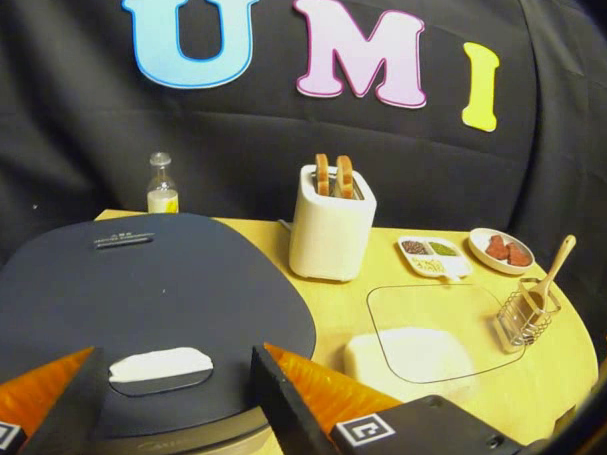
Between the surface at [331, 336] and the dark round-lidded rice cooker at [146, 319], the more distant from the lens is the surface at [331, 336].
The Euclidean distance from the dark round-lidded rice cooker at [146, 319] to the surface at [331, 336] measures 32.7 cm.
The distance between the lens and the surface at [83, 304] is 16.5 cm.
From the lens, the surface at [25, 423] is about 5.3 cm away.
Taking depth into account, the surface at [5, 141] and the surface at [83, 304] are 74.5 cm apart.
With the surface at [85, 357] set to zero depth, the surface at [382, 357] sits at 26.0 cm.
The range from the camera to the surface at [5, 141] is 50.9 cm.
